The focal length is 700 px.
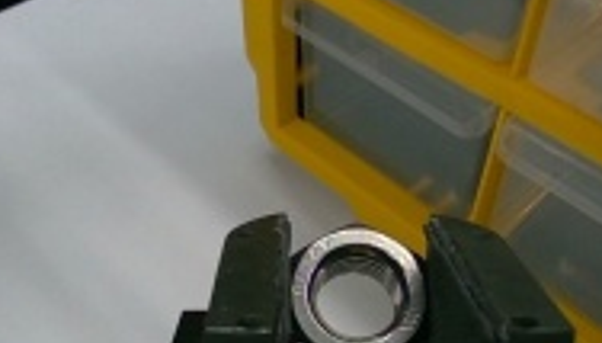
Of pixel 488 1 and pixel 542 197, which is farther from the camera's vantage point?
pixel 542 197

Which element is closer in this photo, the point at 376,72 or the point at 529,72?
the point at 529,72

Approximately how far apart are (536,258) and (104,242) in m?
0.210

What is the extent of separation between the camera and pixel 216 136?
0.409 metres

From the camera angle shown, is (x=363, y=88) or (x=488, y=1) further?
(x=363, y=88)

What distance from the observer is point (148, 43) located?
47.5cm

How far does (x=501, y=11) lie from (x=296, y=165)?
0.169m

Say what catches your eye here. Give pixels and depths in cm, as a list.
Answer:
- small silver hex steel nut (357, 299): 32.5 cm

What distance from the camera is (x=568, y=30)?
0.230 metres

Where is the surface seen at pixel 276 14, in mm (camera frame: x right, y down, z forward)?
(-11, -72, 327)

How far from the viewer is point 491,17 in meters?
0.252

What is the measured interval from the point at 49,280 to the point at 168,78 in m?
0.163

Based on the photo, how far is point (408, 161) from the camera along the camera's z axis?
1.087 feet

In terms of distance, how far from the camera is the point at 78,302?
0.328 meters

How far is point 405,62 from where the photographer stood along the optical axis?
11.10 inches

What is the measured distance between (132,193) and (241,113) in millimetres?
86

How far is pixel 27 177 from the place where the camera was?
1.270 feet

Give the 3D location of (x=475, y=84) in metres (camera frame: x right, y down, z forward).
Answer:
(0.065, -0.031, 0.261)
